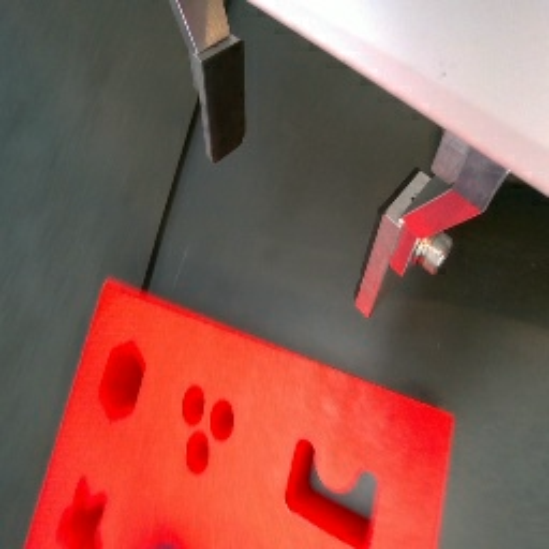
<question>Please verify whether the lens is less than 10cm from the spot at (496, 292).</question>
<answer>no</answer>
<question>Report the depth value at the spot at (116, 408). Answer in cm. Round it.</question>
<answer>23</answer>
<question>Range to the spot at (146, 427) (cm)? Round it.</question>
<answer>21</answer>
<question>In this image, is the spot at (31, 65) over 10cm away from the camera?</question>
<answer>yes</answer>
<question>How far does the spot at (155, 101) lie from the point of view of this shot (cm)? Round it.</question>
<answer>29</answer>
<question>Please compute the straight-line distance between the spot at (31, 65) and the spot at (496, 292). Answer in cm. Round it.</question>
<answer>34</answer>
